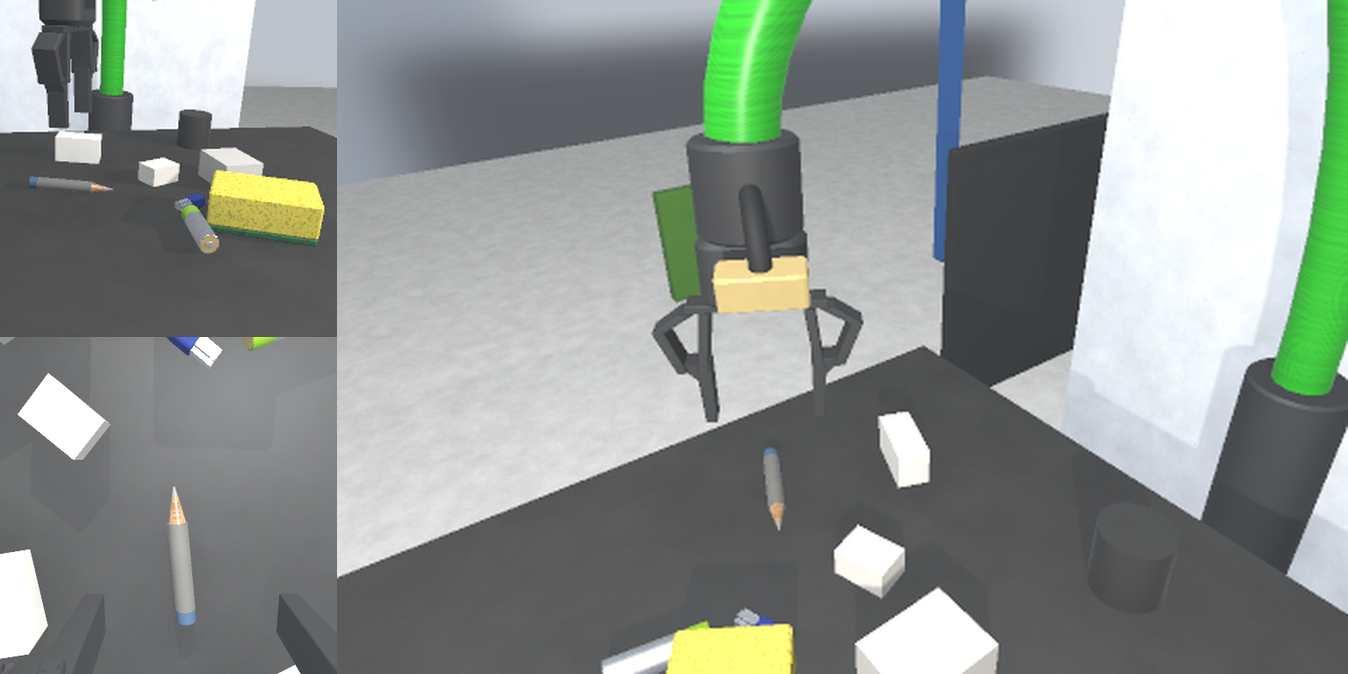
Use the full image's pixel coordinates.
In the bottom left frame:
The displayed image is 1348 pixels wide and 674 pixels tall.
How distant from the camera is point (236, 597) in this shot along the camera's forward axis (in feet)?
0.71

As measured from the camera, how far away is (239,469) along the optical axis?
20.4 cm

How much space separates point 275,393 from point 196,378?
0.163ft

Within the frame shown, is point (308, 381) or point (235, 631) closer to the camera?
point (308, 381)

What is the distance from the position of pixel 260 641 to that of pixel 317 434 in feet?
0.48

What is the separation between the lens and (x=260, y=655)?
224 millimetres

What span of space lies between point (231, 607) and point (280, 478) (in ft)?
0.31

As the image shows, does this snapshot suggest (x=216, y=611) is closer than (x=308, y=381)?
No

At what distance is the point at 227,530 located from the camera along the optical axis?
210 mm

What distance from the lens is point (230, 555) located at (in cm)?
21.3

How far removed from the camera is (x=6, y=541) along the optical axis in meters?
0.21

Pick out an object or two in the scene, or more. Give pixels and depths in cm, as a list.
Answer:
- block (6, 604): 17.9 cm
- plug (198, 348): 18.2 cm
- marker (180, 563): 19.9 cm

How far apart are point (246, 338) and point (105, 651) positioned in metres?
0.22

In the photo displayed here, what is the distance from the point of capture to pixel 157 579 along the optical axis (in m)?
0.21

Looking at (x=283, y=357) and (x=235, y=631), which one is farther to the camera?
(x=235, y=631)

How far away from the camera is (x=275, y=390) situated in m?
0.20

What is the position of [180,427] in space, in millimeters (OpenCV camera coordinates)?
(7, -49, 199)

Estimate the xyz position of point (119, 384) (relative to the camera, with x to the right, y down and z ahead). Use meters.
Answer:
(-0.031, -0.076, 0.194)
